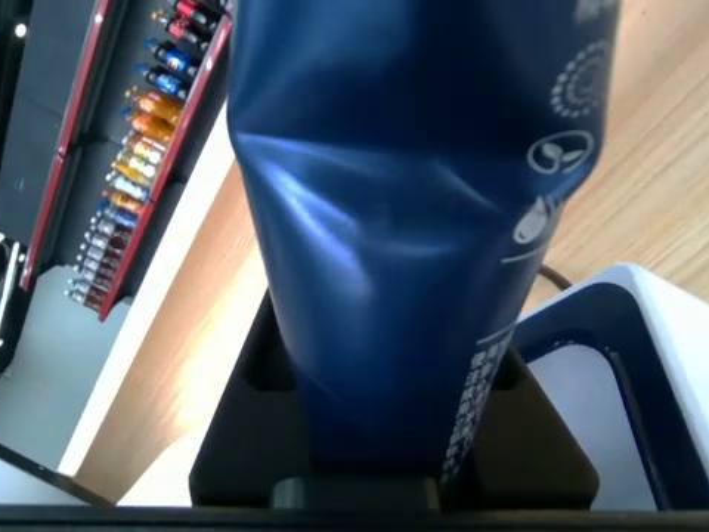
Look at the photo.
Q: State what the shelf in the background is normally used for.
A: It is used for storing or displaying items.
Q: depth of pixel x=48, y=105
Measure in centimeters. Number only.
A: 181.6
Q: the depth at the blue bottle at x=421, y=222? Measure in centimeters. Number only.
A: 5.0
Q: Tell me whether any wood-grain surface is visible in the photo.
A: Yes, there is one.
Q: How far off is pixel x=96, y=158 from whoever took this picture? Measure in centimeters. Number only.
A: 189.8
Q: how far away is the point at x=687, y=387 from the camera in this shot
Measure in centimeters. Number only.
A: 10.1
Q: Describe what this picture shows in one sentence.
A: A shiny dark blue tube with white markings is seen close up in front of a light wood surface, with a white and dark object to the right and rows of bottles on a red-edged shelf in the background.
